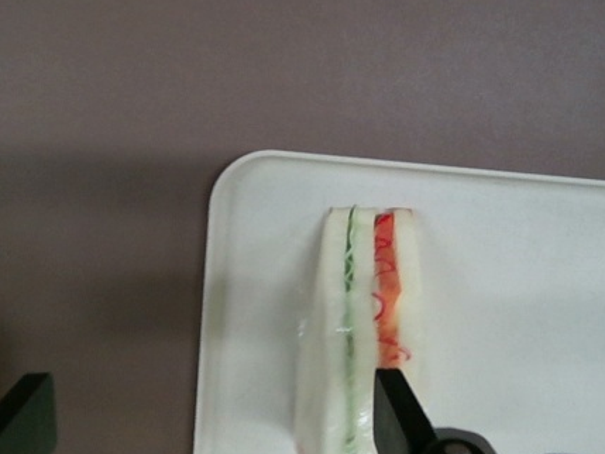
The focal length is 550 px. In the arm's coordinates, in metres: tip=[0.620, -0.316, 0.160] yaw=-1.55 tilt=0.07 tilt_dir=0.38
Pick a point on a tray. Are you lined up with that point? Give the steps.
Tray: at (581, 295)
Where the gripper would land: (270, 258)
Error right in the picture ≈ 0.185 m
Error up in the picture ≈ -0.025 m
Picture right, in the arm's axes = (cos(yaw), sin(yaw)) = (cos(-1.55), sin(-1.55)) = (0.021, -1.000)
Picture up, in the arm's axes = (-sin(yaw), cos(yaw)) = (1.000, 0.021)
Move = error right × picture right + error up × picture up = 0.185 × (0.021, -1.000) + (-0.025) × (1.000, 0.021) = (-0.021, -0.186) m
Goal = tip + move = (0.620, -0.316) + (-0.021, -0.186) = (0.599, -0.502) m
Distance to move = √((-0.021)² + (-0.186)²) = 0.187 m
Lined up (within 0.02 m)? 0.187 ≥ 0.02, so no
